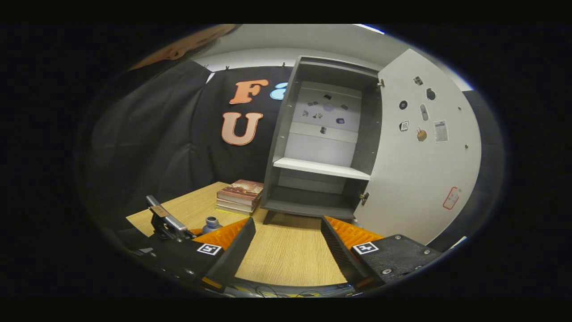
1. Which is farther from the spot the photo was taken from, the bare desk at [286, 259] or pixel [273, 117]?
pixel [273, 117]
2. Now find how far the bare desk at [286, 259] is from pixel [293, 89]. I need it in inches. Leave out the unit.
27.5
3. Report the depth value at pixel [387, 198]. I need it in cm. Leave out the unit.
33.3
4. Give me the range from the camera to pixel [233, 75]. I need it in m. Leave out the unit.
0.929
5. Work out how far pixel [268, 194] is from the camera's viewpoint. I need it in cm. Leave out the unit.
58.7
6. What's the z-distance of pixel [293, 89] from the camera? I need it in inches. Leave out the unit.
19.4
